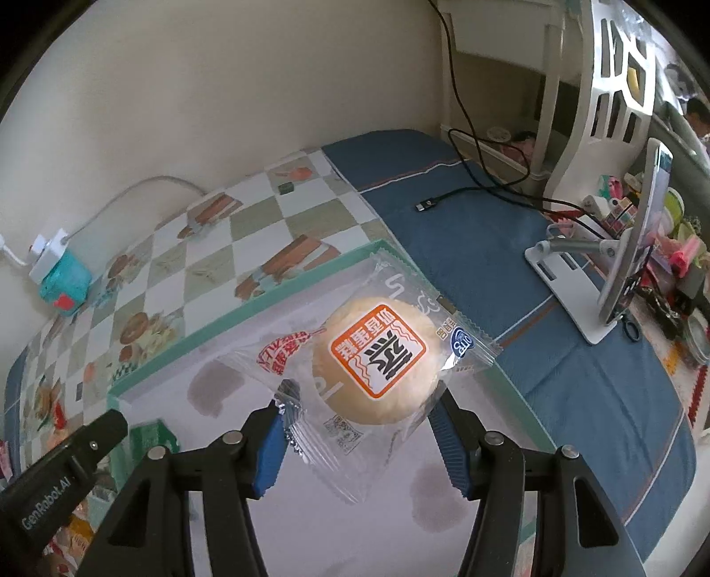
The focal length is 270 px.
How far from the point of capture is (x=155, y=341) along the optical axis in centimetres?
22.1

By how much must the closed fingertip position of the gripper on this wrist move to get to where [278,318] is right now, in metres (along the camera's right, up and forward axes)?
(-0.067, 0.031, 0.086)

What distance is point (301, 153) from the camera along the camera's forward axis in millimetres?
360

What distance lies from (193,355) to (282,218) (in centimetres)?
17.9

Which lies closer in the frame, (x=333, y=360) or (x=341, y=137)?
(x=333, y=360)

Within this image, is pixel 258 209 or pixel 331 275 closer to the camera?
pixel 331 275

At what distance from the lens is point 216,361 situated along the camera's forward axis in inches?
7.91

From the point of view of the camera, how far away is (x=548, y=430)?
0.483 ft

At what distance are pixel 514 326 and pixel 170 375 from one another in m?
0.294

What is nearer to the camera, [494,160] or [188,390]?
[188,390]

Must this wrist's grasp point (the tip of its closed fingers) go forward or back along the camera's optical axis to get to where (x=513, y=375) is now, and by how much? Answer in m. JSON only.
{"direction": "forward", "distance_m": 0.044}

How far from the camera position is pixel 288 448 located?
162mm

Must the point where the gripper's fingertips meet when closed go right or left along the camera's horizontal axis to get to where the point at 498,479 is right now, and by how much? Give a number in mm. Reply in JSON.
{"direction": "right", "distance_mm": 36}

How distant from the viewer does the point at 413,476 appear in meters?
0.145

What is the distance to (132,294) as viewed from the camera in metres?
0.265

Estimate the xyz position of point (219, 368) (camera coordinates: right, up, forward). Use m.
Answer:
(-0.114, -0.045, 0.198)

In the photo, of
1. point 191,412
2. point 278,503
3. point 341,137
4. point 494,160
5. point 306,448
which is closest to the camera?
point 306,448

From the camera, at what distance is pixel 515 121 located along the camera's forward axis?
446mm

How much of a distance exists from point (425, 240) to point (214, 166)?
0.340 meters

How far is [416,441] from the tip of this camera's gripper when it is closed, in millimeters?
63

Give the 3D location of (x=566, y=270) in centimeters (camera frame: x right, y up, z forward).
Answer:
(20.6, 4.2, 21.2)

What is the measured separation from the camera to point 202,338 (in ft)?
0.626

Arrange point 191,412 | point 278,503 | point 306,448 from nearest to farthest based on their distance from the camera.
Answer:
point 306,448
point 278,503
point 191,412

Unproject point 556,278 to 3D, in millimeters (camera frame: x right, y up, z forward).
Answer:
(185, 32, 208)

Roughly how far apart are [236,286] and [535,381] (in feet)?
0.890

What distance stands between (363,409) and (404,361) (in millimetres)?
25

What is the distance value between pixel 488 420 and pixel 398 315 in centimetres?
10.8
